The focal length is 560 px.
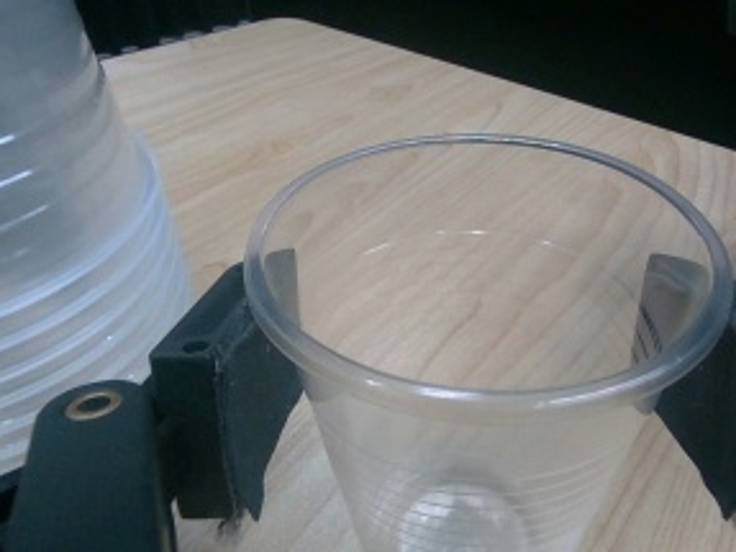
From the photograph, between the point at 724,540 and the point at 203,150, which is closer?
the point at 724,540

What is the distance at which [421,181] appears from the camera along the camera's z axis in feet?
0.36

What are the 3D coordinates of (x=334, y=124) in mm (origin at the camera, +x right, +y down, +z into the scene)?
(-20, -92, 342)

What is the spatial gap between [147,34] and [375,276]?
2480mm

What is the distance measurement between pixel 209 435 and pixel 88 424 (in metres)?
0.01

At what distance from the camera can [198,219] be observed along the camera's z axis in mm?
260

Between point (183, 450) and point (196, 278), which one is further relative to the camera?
point (196, 278)

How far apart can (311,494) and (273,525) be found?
0.01m

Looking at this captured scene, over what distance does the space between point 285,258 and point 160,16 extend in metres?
2.54

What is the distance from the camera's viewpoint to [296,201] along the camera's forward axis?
0.315 feet

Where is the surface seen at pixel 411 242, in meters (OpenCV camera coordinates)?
(0.010, -0.007, 0.122)

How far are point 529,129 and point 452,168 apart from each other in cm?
25.6

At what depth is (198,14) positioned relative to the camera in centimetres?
237.9

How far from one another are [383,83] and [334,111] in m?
0.06

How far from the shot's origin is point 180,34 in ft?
7.76

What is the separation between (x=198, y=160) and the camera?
305 mm

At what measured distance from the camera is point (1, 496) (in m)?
0.07

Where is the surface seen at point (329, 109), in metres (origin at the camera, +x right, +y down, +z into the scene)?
(-0.024, -0.107, 0.360)

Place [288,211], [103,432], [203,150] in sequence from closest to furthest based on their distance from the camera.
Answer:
[103,432] < [288,211] < [203,150]

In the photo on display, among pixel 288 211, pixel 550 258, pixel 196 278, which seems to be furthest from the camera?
pixel 196 278

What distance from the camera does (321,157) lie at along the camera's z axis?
12.16 inches

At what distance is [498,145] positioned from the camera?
0.349 feet
